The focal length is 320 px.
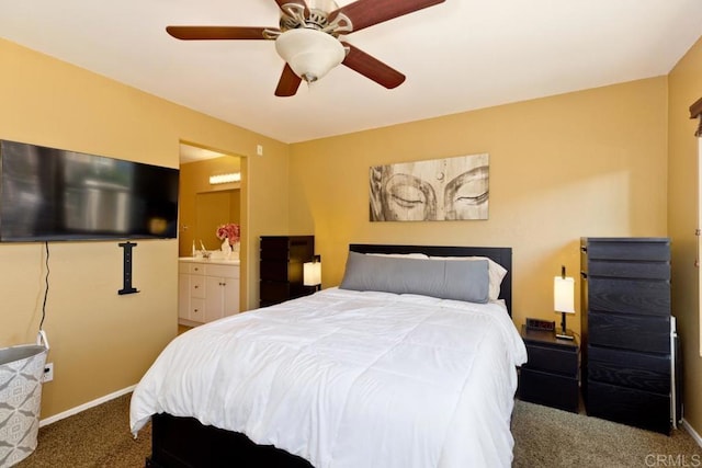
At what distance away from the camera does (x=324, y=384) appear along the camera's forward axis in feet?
4.00

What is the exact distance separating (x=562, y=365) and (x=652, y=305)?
68cm

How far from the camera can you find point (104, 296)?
254 centimetres

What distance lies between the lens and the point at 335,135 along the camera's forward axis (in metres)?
3.95

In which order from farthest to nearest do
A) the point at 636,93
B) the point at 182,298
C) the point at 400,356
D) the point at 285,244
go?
the point at 182,298
the point at 285,244
the point at 636,93
the point at 400,356

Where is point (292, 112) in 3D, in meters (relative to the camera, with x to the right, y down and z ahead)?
(-0.58, -1.21, 3.22)

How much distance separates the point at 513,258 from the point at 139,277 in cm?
329

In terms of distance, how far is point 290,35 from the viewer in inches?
52.8

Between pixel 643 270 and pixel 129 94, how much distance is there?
4015mm

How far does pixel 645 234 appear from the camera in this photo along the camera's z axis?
247 centimetres

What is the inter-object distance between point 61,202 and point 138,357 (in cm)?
140

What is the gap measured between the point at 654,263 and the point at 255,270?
11.6ft

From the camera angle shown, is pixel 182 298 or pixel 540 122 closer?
pixel 540 122

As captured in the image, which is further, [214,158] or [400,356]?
[214,158]

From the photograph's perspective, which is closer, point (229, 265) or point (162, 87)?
point (162, 87)

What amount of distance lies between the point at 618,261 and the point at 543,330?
772 mm

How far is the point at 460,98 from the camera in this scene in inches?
113

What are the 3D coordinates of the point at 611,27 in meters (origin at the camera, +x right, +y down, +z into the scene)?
(1.53, -1.21, 1.90)

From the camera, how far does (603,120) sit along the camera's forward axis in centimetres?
262

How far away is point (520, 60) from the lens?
2256 mm

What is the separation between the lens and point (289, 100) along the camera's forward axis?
2936mm

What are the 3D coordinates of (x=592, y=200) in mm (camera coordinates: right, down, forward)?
(1973, -277, 2643)

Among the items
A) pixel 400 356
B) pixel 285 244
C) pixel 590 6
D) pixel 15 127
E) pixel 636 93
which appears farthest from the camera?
pixel 285 244
